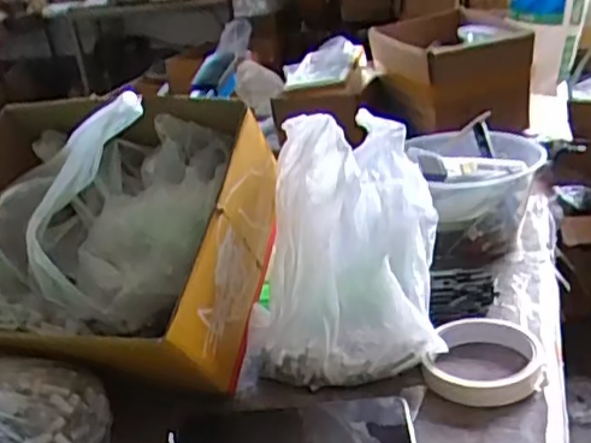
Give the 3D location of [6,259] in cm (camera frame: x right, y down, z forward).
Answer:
(-21.2, 2.8, 51.2)

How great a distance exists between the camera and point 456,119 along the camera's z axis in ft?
5.454

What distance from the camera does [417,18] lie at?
5.671ft

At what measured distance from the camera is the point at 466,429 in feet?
1.553

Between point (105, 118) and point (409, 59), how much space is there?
47.08 inches

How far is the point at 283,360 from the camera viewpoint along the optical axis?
538 millimetres

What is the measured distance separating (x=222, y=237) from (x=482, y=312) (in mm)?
241

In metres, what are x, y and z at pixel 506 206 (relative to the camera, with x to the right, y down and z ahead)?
(0.201, -0.014, 0.664)

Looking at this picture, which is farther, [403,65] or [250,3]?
[250,3]

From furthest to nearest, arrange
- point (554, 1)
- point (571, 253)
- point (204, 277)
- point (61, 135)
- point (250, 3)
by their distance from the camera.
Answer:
1. point (250, 3)
2. point (554, 1)
3. point (571, 253)
4. point (61, 135)
5. point (204, 277)

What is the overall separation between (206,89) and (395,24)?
3.445 ft

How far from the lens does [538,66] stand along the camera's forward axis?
6.055ft

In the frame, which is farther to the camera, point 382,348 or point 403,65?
point 403,65

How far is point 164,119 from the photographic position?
534 millimetres

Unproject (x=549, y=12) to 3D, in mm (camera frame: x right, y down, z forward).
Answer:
(693, -569, 1895)

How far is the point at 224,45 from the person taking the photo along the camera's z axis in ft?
7.468

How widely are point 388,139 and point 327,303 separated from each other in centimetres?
14.7

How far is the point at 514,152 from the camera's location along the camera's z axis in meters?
0.711

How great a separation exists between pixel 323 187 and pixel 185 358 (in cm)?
16.3

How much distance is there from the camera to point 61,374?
483 mm

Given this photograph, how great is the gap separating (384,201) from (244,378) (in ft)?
0.606

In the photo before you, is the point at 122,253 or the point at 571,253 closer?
the point at 122,253

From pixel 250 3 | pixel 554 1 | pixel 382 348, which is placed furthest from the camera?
pixel 250 3
